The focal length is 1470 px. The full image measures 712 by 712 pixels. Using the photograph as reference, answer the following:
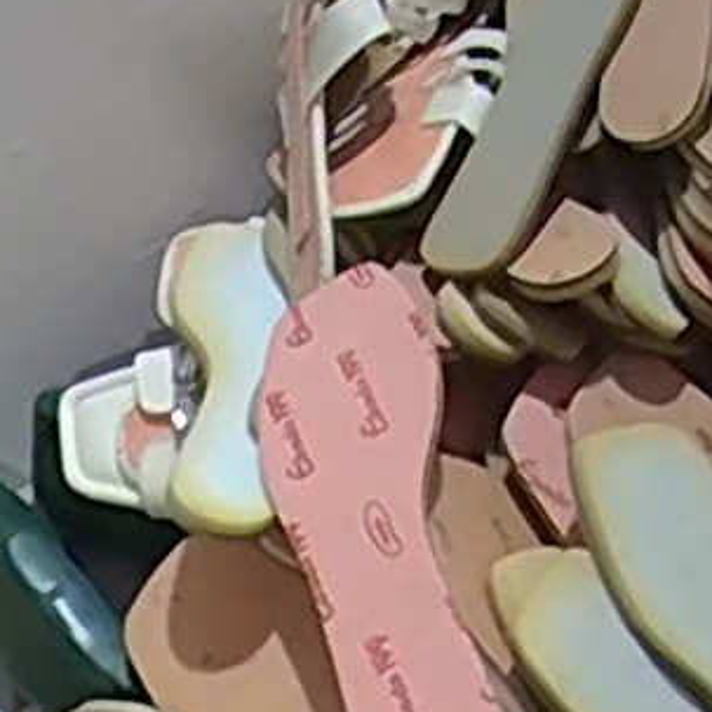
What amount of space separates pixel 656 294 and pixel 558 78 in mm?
113

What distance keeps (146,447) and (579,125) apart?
272 mm

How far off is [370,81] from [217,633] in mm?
287

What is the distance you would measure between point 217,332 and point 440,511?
0.16 m

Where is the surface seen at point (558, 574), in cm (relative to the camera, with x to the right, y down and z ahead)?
(8.5, 9.2, 61.1)

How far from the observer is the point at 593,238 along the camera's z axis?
64.0cm

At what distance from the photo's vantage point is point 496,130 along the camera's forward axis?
695mm

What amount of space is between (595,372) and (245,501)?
0.568ft

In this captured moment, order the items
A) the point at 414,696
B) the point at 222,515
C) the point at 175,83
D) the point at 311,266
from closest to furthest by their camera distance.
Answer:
the point at 414,696 → the point at 222,515 → the point at 311,266 → the point at 175,83

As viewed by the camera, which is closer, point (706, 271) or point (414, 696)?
point (414, 696)

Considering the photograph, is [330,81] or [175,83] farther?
[175,83]

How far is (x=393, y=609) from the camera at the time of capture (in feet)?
1.90

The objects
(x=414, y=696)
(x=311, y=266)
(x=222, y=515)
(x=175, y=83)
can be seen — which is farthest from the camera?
(x=175, y=83)

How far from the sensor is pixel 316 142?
70.5cm

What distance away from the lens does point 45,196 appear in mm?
796

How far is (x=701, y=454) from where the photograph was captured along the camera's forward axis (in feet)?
2.12

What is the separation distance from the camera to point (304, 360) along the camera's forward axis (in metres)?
0.65

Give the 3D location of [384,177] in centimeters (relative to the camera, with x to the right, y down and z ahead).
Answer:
(1.3, -8.3, 68.5)

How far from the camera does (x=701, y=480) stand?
0.64 metres

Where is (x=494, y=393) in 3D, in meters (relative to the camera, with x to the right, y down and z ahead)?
(0.063, 0.017, 0.665)

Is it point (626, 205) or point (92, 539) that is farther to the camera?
point (92, 539)

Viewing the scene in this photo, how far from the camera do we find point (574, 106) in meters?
0.67

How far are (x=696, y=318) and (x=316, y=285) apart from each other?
178 millimetres
